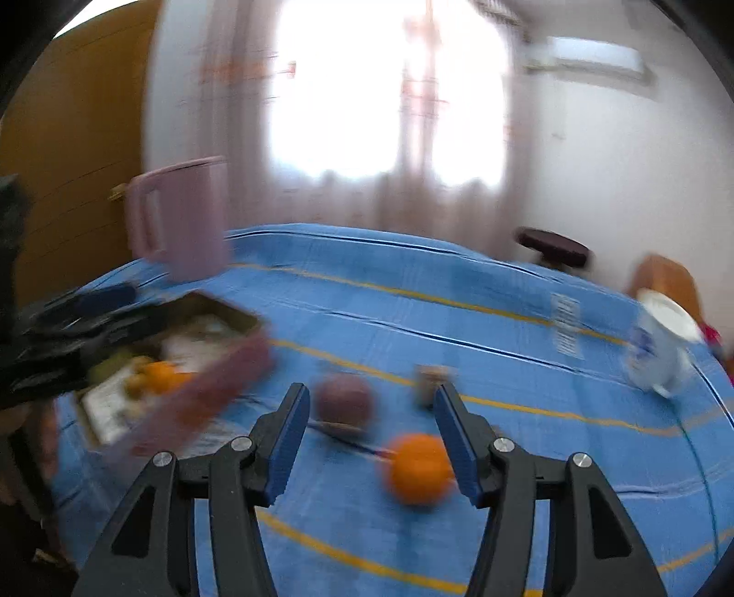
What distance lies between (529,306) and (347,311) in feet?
0.79

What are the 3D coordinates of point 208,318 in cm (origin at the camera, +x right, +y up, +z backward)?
(-20.1, -0.2, -31.1)

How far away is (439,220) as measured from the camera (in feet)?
5.48

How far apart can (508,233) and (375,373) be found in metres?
2.40

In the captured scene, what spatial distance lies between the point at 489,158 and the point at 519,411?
2090mm

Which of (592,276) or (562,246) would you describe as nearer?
(562,246)

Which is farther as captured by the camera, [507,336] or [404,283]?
[404,283]

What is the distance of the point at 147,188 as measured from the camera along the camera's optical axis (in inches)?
12.83

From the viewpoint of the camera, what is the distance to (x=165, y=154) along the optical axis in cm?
69.8

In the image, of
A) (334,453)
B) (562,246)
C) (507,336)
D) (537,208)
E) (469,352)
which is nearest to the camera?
(334,453)

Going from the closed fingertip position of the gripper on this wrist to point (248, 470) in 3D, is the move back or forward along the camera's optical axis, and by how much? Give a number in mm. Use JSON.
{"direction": "back", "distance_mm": 65}

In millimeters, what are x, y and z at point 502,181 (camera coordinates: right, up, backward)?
(1047, 1063, -1868)

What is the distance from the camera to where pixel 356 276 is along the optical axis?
0.42 meters

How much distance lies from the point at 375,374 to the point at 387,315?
4.18 inches

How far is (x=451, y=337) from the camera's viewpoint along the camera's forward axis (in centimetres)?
30.9

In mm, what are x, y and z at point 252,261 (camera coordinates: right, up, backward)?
(-222, 104, -491)

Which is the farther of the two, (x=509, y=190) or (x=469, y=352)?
(x=509, y=190)

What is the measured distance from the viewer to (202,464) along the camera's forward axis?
0.208 ft

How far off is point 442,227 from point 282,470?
1823mm

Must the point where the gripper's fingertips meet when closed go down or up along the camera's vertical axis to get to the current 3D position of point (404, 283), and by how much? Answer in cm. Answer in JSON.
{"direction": "up", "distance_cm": 8.3}

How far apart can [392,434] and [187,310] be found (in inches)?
11.29

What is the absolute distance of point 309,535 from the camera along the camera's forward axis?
128 millimetres

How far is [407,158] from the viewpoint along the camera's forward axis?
4.188 feet

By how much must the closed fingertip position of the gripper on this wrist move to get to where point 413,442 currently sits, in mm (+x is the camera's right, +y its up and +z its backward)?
(25, -40, -29)

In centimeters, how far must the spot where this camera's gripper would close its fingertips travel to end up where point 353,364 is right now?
14.0

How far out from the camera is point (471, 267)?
0.37m

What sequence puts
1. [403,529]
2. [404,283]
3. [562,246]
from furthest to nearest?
[562,246] > [404,283] > [403,529]
